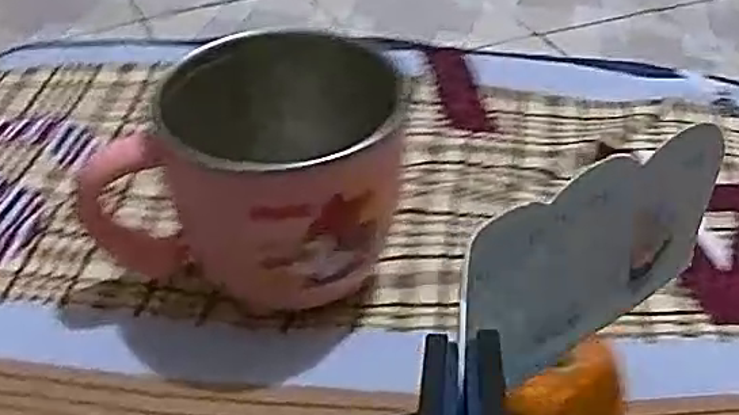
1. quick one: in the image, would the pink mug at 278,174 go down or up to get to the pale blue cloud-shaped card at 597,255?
Down
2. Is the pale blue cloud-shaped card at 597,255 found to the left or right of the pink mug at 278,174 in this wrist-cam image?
Right
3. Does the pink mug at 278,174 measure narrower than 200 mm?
Yes
